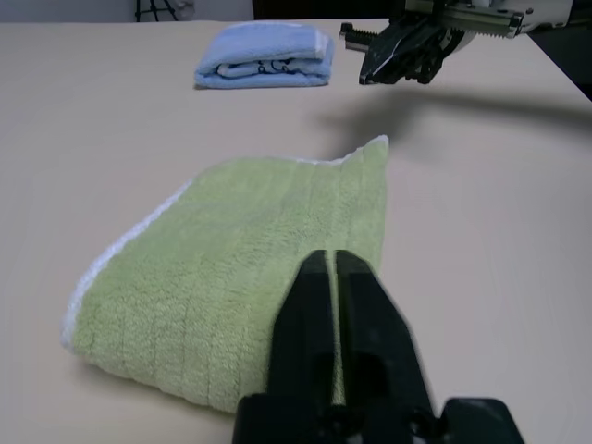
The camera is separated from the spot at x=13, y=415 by 16.7 centimetres.
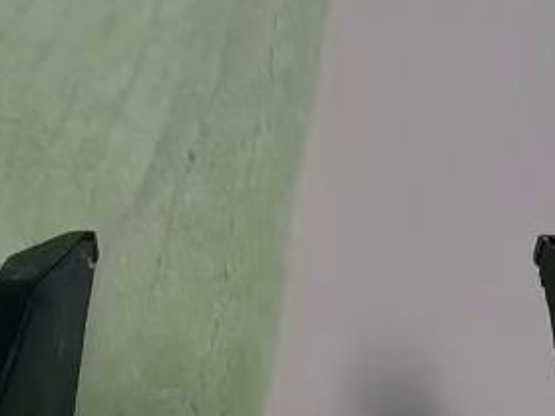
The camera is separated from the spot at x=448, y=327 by 17.9 centimetres.
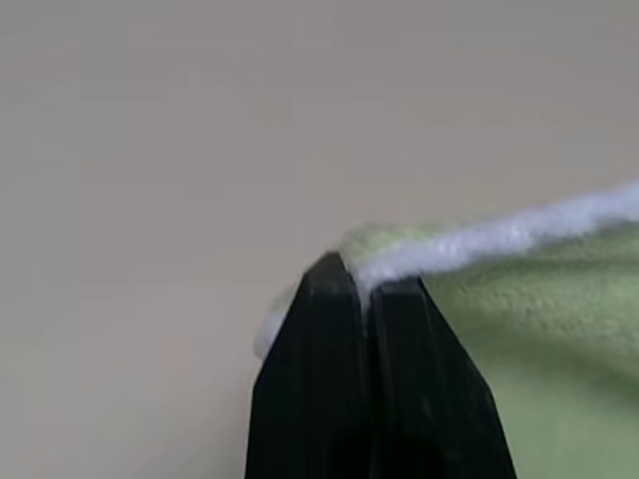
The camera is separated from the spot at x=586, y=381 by 18.6 centimetres.
